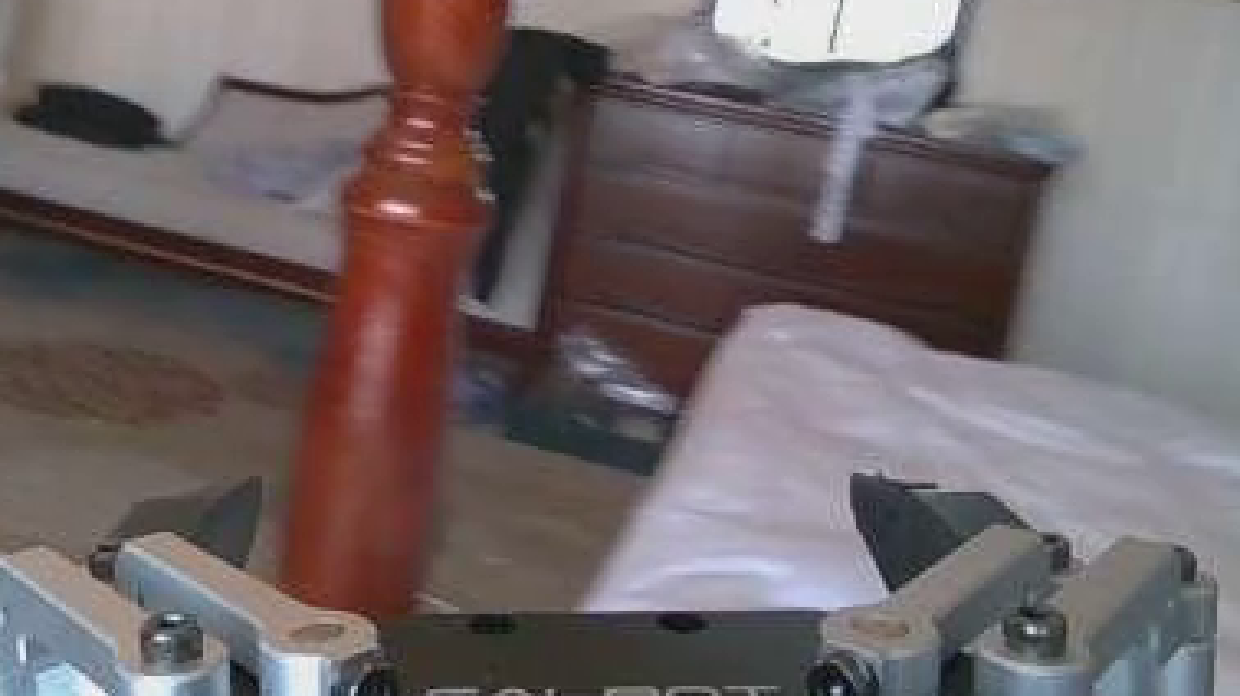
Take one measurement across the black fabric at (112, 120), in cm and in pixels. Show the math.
Real size ≈ 38.9 cm
Edge pixels: (34, 101), (158, 132)
Size in pixels = √((158 − 34)² + (132 − 101)²) = 128 px
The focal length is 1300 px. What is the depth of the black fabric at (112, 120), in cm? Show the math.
Distance from the camera = focal length × real size / size in pixels = 1300 × 38.9 / 128 = 395.1 cm
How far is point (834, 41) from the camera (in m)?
3.597
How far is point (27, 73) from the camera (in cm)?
431.5
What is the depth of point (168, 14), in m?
4.161
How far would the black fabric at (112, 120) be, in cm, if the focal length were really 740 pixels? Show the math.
Distance from the camera = focal length × real size / size in pixels = 740 × 38.9 / 128 = 224.9 cm
